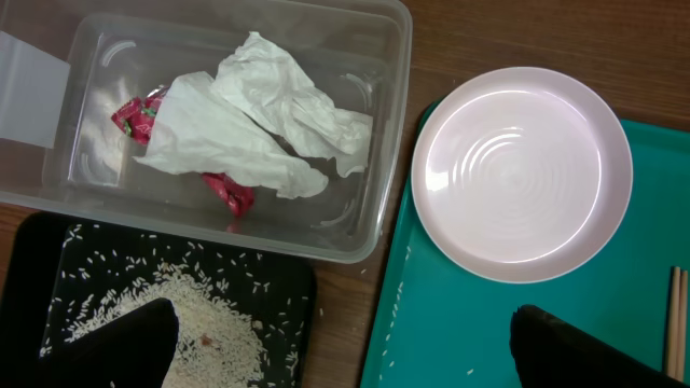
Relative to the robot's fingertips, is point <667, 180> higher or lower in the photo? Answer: Point <667, 180> is higher in the photo.
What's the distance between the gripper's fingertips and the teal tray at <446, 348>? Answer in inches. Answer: The teal tray at <446, 348> is 10.5 inches away.
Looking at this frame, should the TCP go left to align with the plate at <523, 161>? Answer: No.
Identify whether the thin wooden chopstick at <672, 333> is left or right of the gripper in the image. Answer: right
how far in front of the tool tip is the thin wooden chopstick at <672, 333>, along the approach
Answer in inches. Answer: Something like 6.1 inches.
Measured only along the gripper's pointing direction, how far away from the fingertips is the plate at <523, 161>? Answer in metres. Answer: Looks like 0.233 metres.
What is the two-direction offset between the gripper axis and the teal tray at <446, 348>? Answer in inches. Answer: Move the gripper 3.7 inches right and 7.7 inches down.
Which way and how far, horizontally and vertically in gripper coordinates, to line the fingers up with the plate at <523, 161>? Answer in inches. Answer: To center the plate at <523, 161> on the tool axis, the gripper moves 6.4 inches right and 1.6 inches down.
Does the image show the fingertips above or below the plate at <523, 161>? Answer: The fingertips appear below the plate at <523, 161> in the image.
